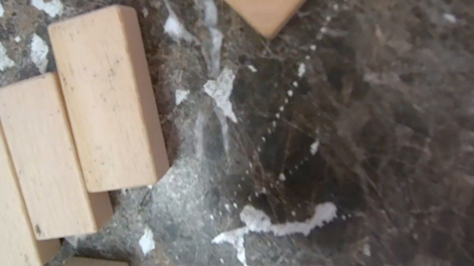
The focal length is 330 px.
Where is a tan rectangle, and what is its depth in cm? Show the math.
Location: (97, 44)
Opposite edges: (67, 109), (152, 90)
Size in pixels = sqrt((152 - 67)^2 + (109 - 90)^2) = 87 px
Actual size: about 3.2 cm
Distance from the camera = focal length * actual size / size in pixels = 330 * 3.2 / 87 = 12.1 cm
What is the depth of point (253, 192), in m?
0.124
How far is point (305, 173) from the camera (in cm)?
11.8
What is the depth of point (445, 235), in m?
0.110
